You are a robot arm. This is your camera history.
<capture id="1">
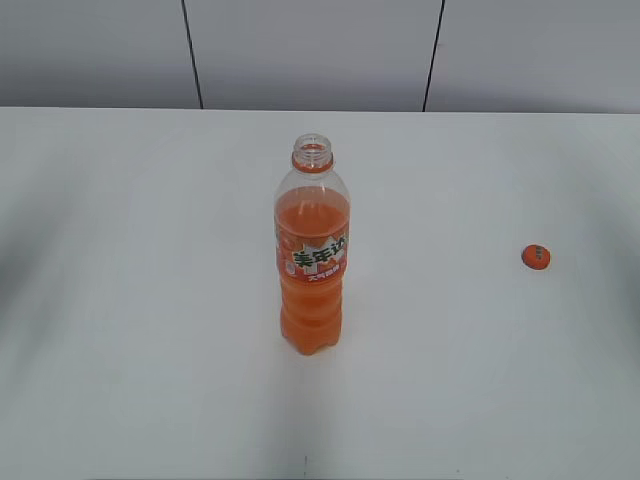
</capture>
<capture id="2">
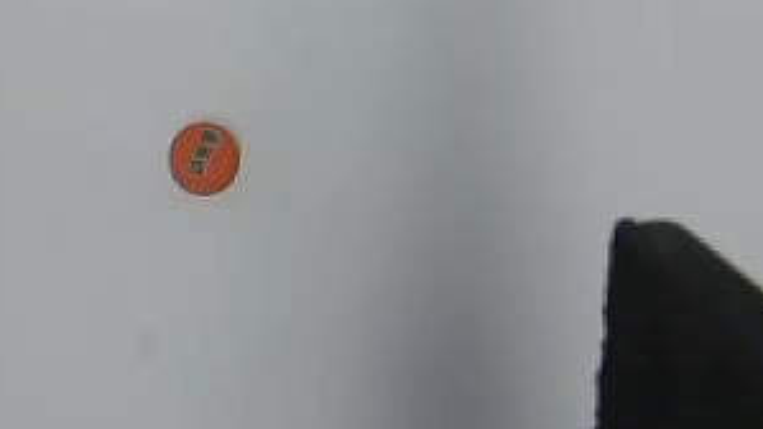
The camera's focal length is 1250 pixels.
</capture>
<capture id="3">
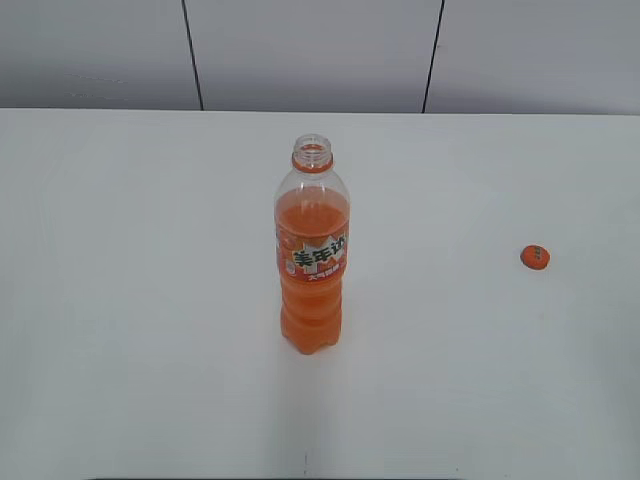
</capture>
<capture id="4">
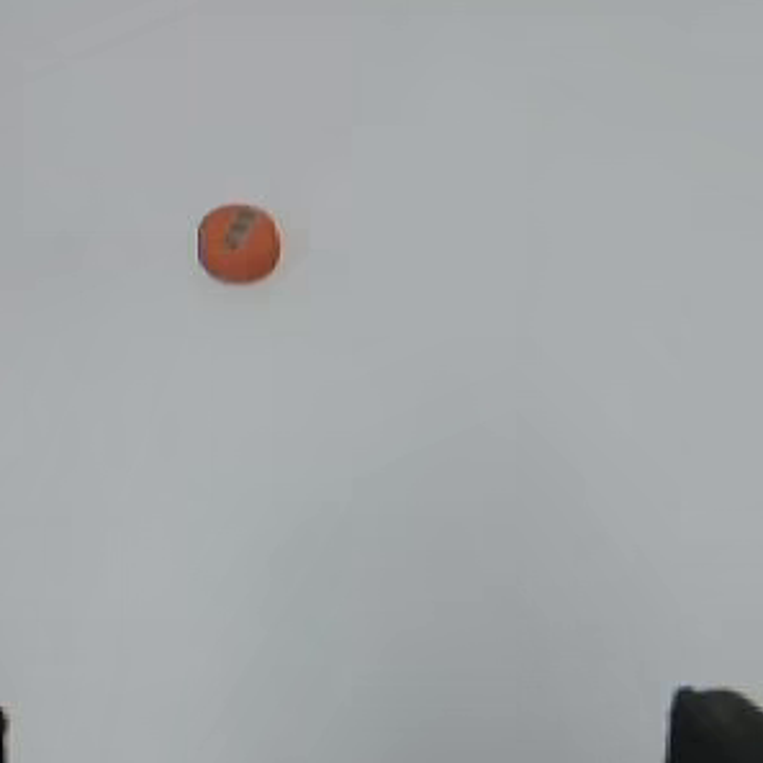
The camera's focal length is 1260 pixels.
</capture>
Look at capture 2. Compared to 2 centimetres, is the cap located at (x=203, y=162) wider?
yes
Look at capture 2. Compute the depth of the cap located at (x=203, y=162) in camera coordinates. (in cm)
The z-distance from the camera to the cap located at (x=203, y=162) is 52.8 centimetres.
